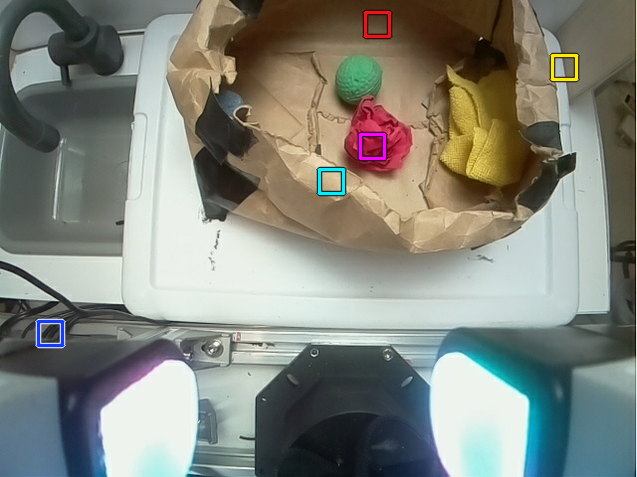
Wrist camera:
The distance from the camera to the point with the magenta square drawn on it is 0.256 metres.
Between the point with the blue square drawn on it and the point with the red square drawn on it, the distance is 0.409 metres.
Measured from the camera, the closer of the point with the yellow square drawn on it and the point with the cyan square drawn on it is the point with the cyan square drawn on it.
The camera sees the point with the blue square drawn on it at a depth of 0.285 metres.
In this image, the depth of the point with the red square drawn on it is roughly 0.282 metres.
